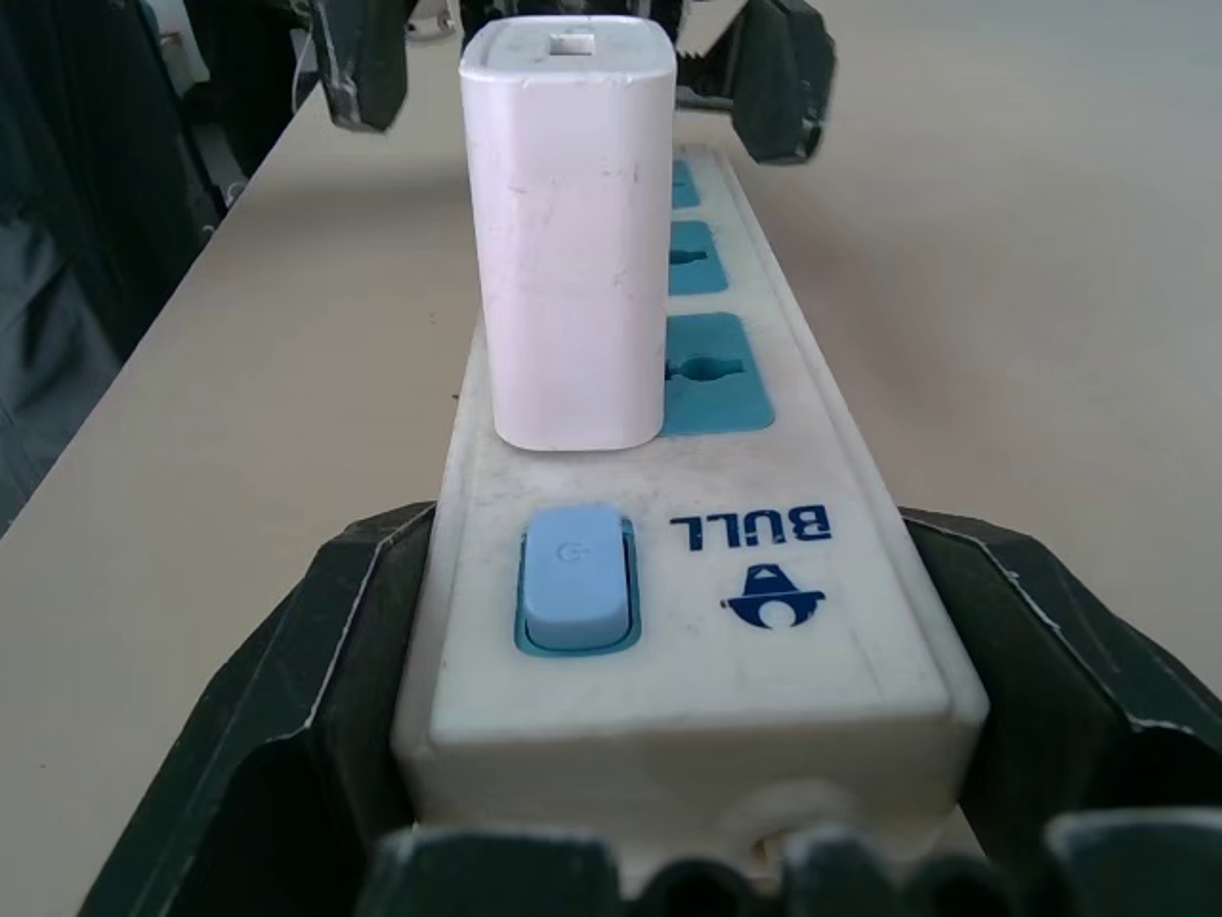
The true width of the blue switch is 1.1 cm.
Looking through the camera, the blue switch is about 7.7 cm away.
